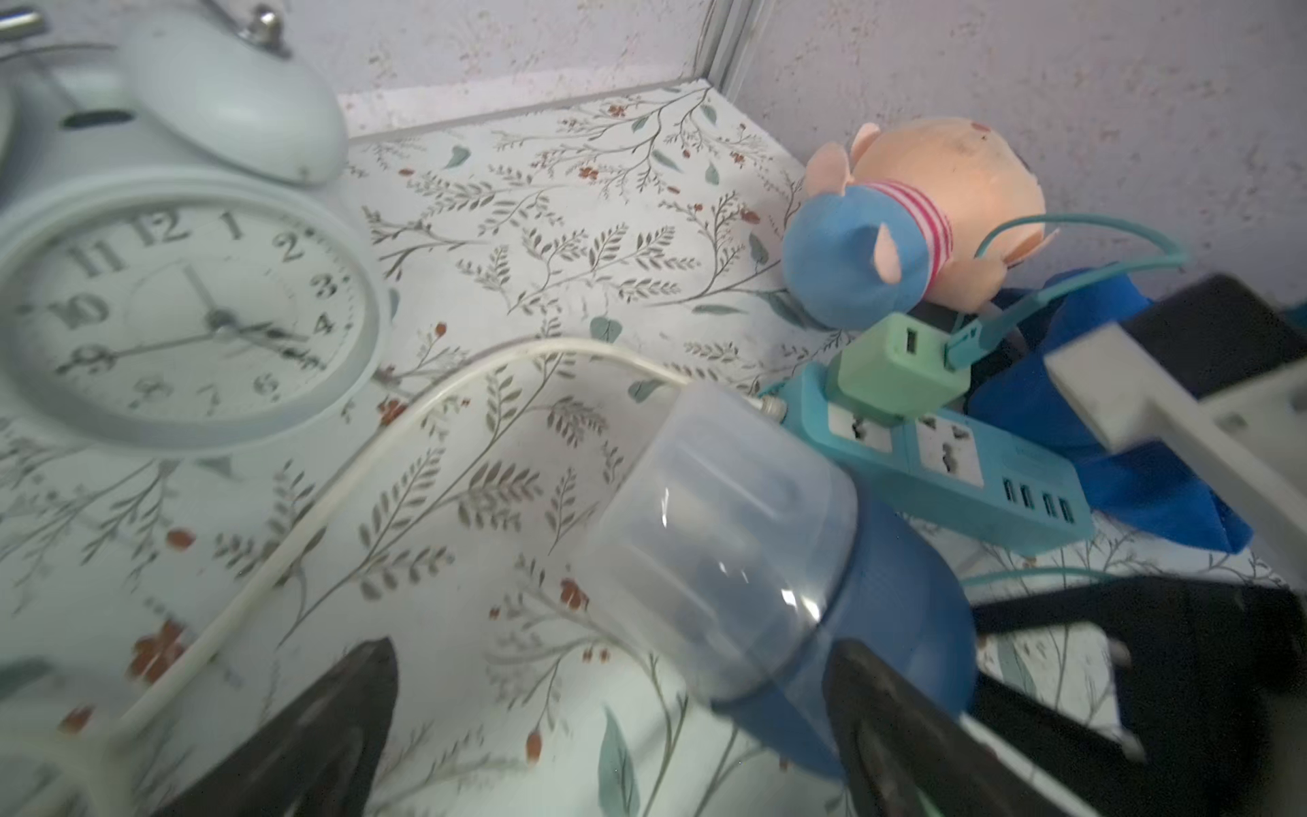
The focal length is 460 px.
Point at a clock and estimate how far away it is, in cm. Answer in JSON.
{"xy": [192, 316], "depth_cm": 12.9}
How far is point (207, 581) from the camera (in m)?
0.16
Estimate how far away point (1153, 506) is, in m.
0.24
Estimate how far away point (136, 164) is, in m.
0.10
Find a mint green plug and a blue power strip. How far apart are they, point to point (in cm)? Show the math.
Mint green plug: at (892, 381), depth ≈ 19.8 cm
Blue power strip: at (946, 466), depth ≈ 22.2 cm
Difference across the image ≈ 5.6 cm
Depth difference = 22.2 - 19.8 = 2.4 cm
Straight-line distance = sqrt(difference across the image^2 + depth difference^2) = sqrt(5.6^2 + 2.4^2) = 6.1 cm
